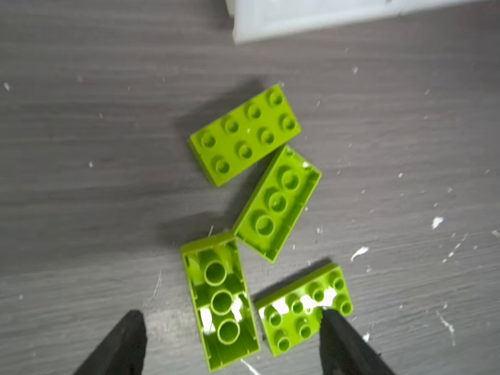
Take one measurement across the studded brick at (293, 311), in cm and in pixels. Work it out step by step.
Real size ≈ 6.2 cm
Endpoints: (264, 330), (344, 281)
Apparent size = √((344 − 264)² + (330 − 281)²) = 94 px
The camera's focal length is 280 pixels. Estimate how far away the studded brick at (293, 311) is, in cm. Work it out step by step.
Distance from the camera = focal length × real size ÷ apparent size = 280 × 6.2 ÷ 94 = 18.5 cm
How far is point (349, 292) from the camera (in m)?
0.200
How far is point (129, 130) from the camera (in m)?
0.166
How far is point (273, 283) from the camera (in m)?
0.187
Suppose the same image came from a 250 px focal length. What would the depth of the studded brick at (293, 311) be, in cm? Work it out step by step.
Distance from the camera = focal length × real size ÷ apparent size = 250 × 6.2 ÷ 94 = 16.5 cm
